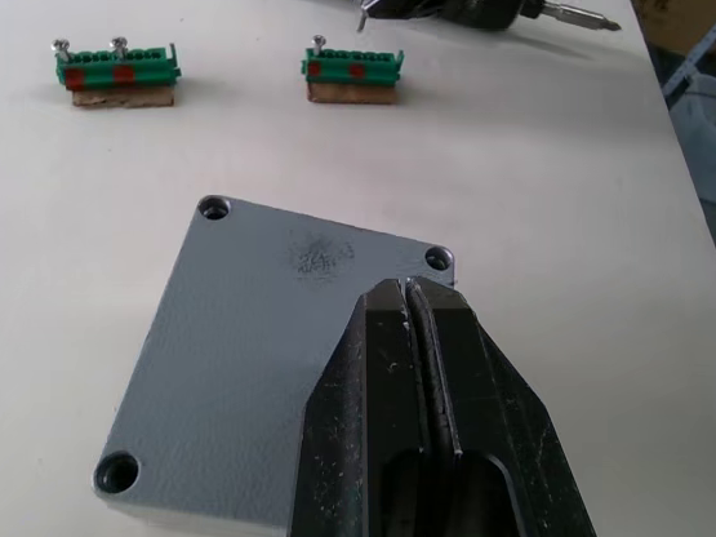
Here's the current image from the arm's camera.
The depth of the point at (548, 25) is 31.5cm.
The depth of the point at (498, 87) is 27.5cm.
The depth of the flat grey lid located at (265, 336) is 11.9cm.
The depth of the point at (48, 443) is 14.8cm.
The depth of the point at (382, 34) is 27.9cm.
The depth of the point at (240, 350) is 11.6cm.
